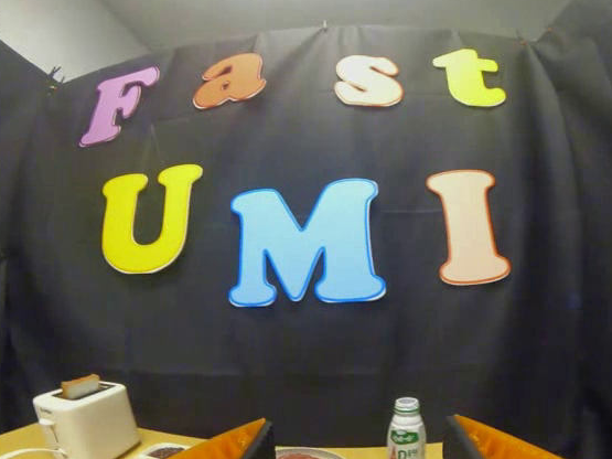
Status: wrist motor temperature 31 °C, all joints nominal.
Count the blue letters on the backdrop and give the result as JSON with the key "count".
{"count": 1}

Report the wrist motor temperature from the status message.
The wrist motor temperature is 31 °C.

What's the range from the camera to the spot at pixel column 83, row 245? In inches, please.
33.7

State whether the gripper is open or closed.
Open

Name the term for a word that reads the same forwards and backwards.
A palindrome

Can you measure the spot at pixel column 376, row 124 to the white toaster at column 87, row 419? In inches, please.
38.3

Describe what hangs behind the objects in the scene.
A black cloth with colourful letters

how far away is the small white bottle at column 405, row 444 from the camera in this shot
In inches, please.
16.8

